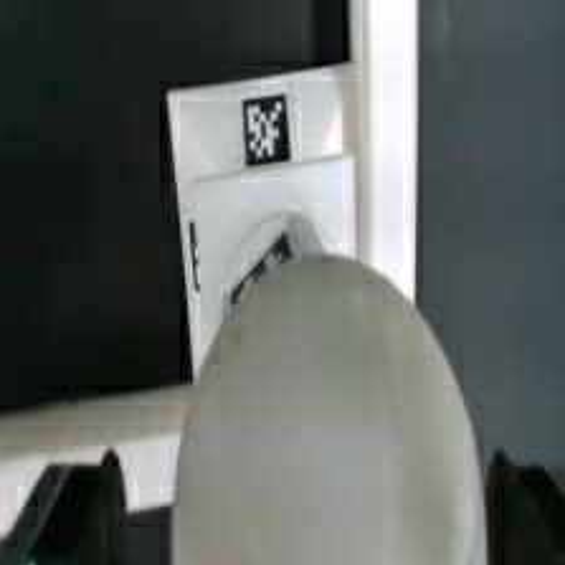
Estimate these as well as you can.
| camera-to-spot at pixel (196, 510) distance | 3.0 inches |
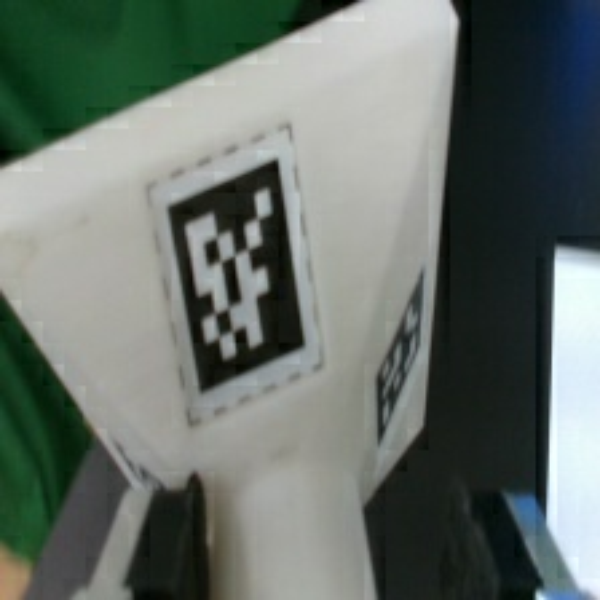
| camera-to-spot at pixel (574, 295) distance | 9.5 inches |
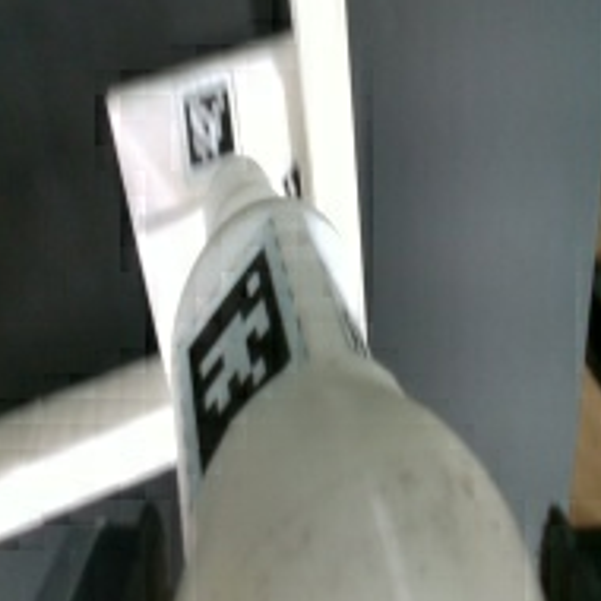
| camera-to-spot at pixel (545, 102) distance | 10.7 inches |
